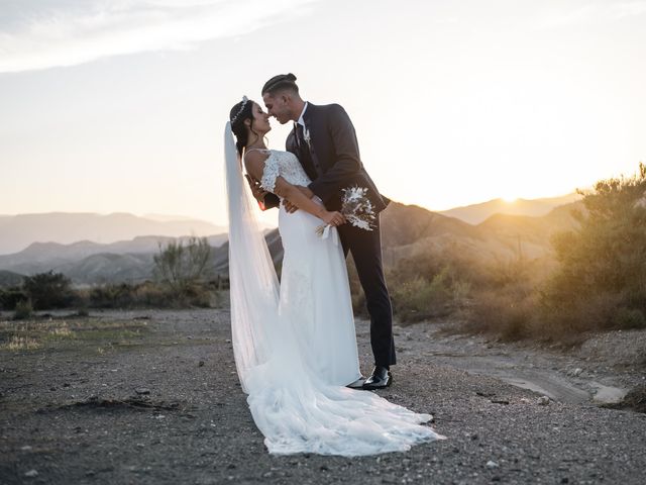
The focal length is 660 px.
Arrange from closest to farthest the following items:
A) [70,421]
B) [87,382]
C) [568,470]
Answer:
[568,470], [70,421], [87,382]

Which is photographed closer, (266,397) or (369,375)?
(266,397)

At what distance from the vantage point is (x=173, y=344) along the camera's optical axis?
374 inches

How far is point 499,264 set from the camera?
1653cm

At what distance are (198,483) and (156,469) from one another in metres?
0.31

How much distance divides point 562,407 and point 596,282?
17.8 ft

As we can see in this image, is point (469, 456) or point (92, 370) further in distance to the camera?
point (92, 370)

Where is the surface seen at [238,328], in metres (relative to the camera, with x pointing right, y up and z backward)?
(-0.72, -0.74, -5.63)

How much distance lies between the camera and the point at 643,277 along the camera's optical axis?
916cm

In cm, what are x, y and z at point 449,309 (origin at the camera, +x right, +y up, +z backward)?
(256, -136, -1329)

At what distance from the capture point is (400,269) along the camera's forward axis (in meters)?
18.9

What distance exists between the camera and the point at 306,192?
5305 mm

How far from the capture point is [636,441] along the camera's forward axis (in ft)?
12.9

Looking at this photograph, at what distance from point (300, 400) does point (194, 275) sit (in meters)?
19.4

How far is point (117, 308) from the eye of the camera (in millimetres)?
19766

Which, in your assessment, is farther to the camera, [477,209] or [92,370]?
[477,209]

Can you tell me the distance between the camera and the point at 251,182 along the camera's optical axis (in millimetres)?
5570

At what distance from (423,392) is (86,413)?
2.58 m

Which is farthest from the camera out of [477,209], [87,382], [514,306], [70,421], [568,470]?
[477,209]

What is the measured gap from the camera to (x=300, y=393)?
4656mm

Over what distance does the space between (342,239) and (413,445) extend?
2.29 metres

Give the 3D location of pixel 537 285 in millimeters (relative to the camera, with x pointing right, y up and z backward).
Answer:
(3772, -754, -11570)

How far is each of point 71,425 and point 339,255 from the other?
249 centimetres
